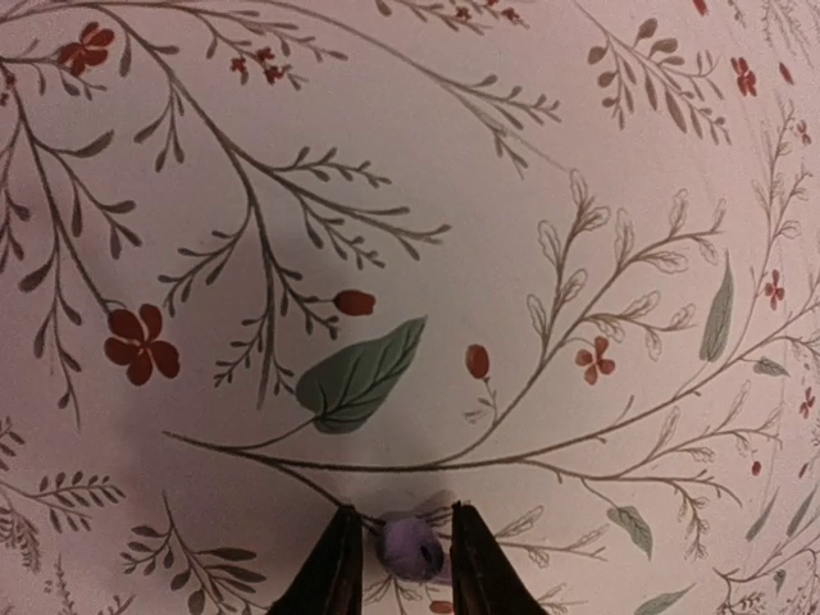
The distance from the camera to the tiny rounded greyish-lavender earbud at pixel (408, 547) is 9.2 cm.
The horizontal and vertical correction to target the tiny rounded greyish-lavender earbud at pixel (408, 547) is 0.0 cm right and 0.5 cm down.
